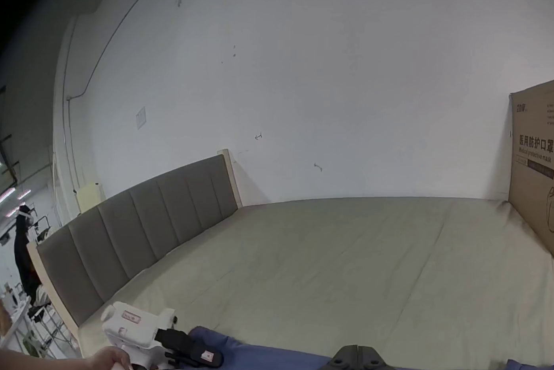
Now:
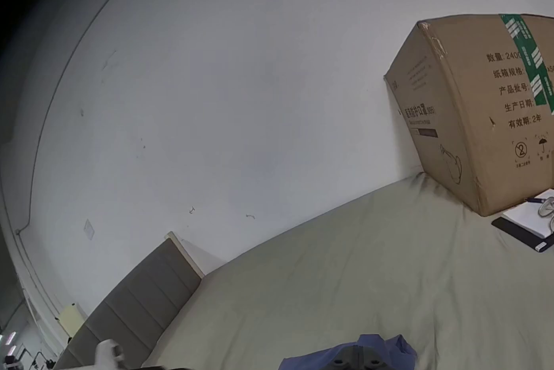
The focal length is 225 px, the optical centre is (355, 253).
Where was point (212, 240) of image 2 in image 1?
[266, 174]
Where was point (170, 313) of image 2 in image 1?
[191, 230]
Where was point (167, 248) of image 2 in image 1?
[216, 163]
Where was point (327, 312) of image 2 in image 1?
[400, 309]
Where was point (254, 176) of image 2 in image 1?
[340, 129]
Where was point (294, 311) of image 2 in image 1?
[355, 291]
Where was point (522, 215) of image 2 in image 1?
out of view
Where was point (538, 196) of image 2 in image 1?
out of view
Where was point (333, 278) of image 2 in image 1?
[409, 272]
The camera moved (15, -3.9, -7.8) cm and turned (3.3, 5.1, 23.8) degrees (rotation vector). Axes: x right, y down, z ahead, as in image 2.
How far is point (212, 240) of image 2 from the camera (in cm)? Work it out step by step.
In image 1: (266, 174)
Lens distortion: too large to triangulate
Depth by eye ≈ 121.8 cm
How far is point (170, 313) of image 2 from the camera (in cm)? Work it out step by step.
In image 1: (191, 230)
Lens distortion: too large to triangulate
Depth by eye ≈ 95.7 cm
